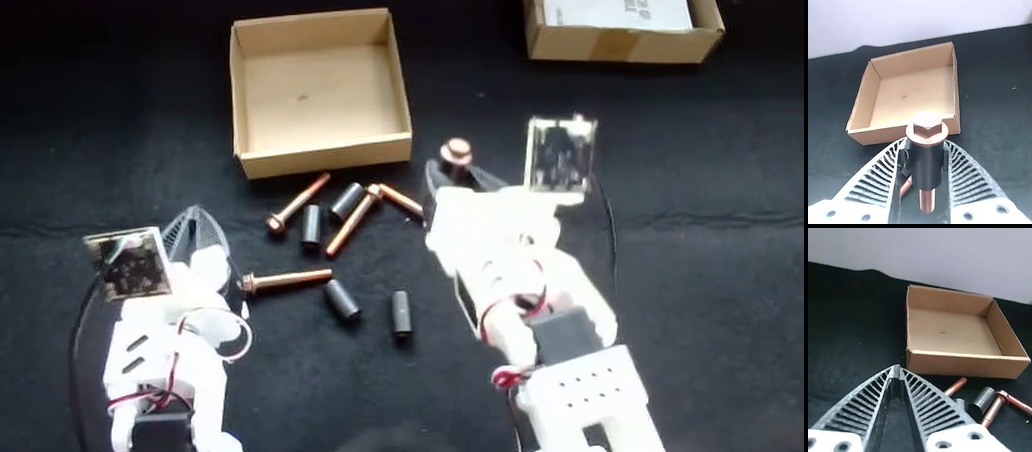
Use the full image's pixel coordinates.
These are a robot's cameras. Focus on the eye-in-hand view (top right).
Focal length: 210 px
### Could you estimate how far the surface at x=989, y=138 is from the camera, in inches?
roughly 10.9 inches

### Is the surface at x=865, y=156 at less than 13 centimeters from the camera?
no

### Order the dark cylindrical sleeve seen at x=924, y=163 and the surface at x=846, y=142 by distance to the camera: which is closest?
the dark cylindrical sleeve seen at x=924, y=163

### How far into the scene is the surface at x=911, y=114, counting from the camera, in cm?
roughly 34.1 centimeters

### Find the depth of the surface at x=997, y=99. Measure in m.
roughly 0.306 meters

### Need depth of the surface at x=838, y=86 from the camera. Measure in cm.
roughly 44.9 centimeters

